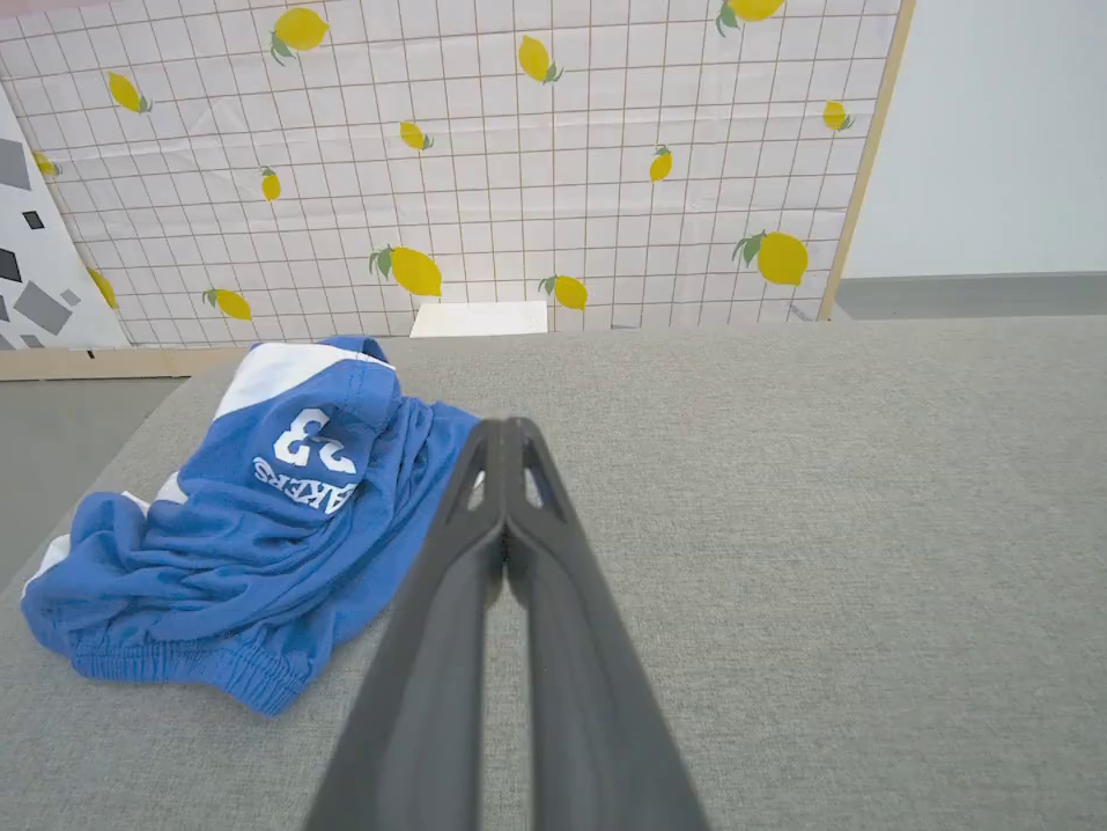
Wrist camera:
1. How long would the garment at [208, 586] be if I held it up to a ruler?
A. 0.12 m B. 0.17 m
B.
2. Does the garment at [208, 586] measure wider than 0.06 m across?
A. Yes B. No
A.
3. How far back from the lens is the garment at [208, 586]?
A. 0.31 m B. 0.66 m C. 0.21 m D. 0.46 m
C.
